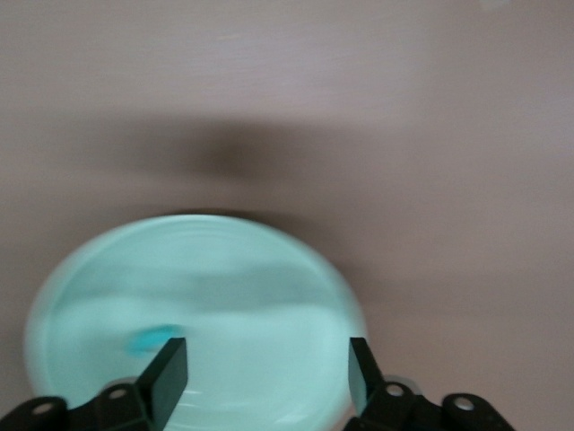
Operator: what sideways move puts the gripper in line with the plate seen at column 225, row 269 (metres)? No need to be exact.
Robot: Maybe 0.03 m left.
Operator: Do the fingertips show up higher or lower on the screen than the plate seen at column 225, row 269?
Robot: The fingertips are lower in the photo.
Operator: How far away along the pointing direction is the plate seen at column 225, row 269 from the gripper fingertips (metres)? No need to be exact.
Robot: The plate seen at column 225, row 269: 0.06 m.
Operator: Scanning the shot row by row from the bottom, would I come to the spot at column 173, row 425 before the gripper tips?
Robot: Yes.
